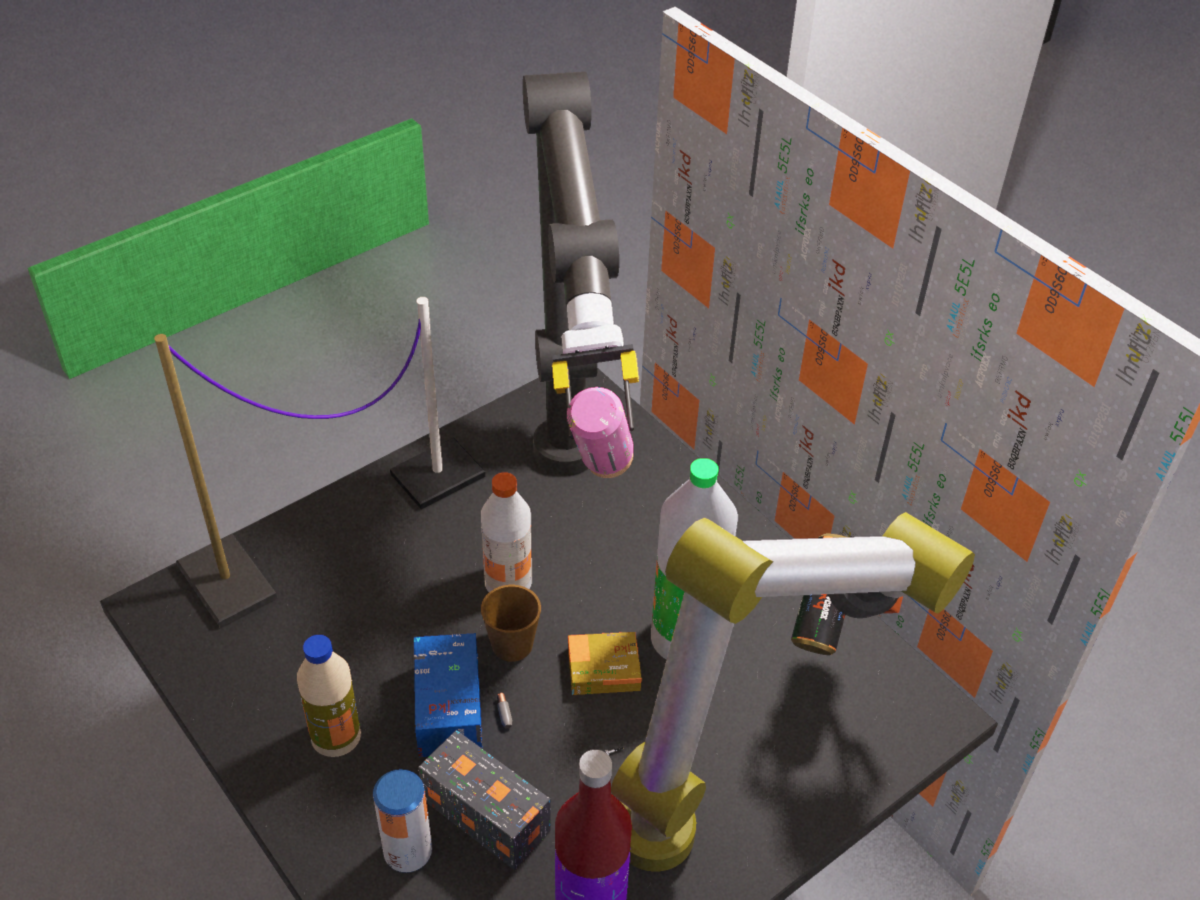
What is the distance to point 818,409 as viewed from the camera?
1.929 m

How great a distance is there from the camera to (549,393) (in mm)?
1878

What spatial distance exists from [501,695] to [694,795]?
0.307m

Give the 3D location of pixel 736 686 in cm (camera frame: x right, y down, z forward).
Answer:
(16.8, 29.0, 171.7)

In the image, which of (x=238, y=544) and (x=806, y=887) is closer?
(x=238, y=544)

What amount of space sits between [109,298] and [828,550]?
201.1 centimetres

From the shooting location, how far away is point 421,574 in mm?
1827

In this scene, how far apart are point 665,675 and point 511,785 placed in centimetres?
26.2

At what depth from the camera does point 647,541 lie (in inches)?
73.80

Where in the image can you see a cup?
(511, 616)

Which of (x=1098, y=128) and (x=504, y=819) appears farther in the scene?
(x=1098, y=128)

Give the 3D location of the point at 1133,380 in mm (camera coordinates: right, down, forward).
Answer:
(556, -72, 1458)

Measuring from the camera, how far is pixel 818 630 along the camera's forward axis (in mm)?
1596

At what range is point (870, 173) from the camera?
1.638 m

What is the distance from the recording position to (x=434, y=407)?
184.3 centimetres

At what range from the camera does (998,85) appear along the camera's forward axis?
2.789 m

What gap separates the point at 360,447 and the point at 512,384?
35.3 cm

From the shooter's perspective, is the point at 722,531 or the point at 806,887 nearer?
the point at 722,531
